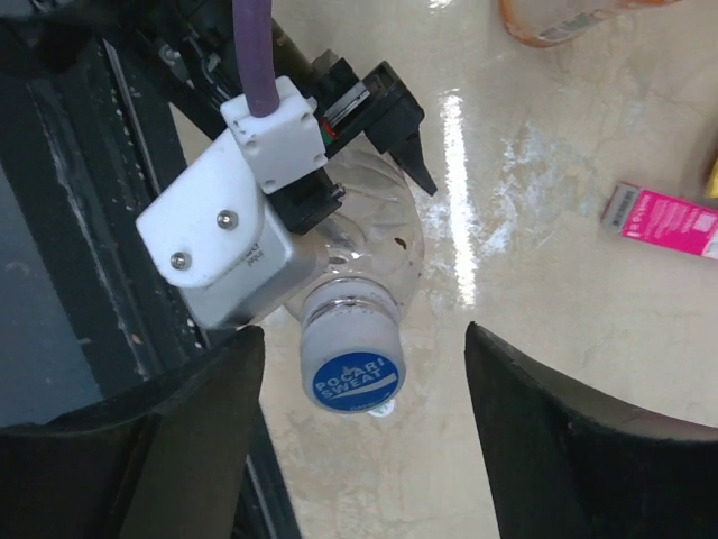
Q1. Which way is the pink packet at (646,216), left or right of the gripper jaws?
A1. Easy: right.

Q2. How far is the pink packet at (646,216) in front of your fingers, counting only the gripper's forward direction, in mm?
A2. Still 156 millimetres.

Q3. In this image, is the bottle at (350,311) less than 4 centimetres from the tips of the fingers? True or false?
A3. true

